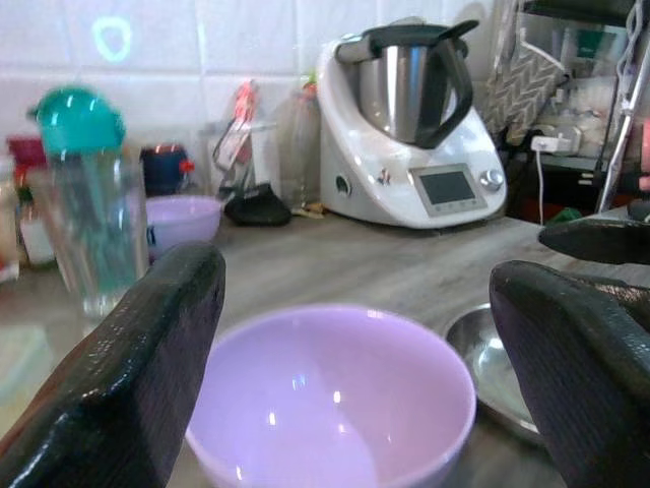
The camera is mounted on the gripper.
Input: What is the true 3D distance from the spot at pixel (5,271) to the bowl at (335,408)? Answer "N/A" if you can't see it.
Output: roughly 45.7 cm
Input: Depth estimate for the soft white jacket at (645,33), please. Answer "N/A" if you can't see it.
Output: N/A
